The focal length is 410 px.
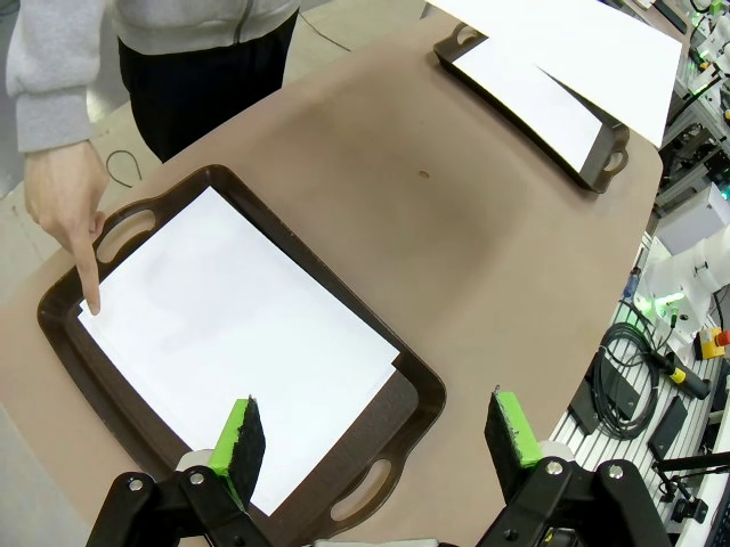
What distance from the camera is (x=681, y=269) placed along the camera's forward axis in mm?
693

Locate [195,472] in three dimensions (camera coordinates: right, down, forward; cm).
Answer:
(-4.2, 5.0, 9.0)

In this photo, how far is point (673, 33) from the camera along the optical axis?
54.53 inches

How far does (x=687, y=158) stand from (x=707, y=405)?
186.3 centimetres

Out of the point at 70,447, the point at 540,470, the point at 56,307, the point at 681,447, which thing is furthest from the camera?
the point at 681,447

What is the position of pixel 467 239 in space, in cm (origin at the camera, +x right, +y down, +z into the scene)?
(14.0, -4.8, 53.7)

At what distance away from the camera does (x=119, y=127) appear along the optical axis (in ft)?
4.762

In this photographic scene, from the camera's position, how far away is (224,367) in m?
0.404

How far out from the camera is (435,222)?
533 millimetres

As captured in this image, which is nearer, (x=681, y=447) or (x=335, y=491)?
(x=335, y=491)

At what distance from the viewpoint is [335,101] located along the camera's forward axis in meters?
0.571

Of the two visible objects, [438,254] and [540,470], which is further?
[438,254]

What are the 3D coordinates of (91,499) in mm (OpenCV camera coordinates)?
(-285, 236, 320)

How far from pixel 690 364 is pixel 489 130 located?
2.488 feet

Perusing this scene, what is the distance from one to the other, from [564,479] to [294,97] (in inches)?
23.01

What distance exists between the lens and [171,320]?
407 mm

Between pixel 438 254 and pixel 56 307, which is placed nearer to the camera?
pixel 56 307

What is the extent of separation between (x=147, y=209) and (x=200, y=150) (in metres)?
0.115

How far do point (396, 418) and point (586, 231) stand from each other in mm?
438

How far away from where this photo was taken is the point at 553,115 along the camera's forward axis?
682 millimetres

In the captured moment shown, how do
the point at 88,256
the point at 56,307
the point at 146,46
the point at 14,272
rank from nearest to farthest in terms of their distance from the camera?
the point at 88,256 < the point at 56,307 < the point at 146,46 < the point at 14,272

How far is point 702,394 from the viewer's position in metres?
0.691

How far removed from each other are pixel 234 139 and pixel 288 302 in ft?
0.777
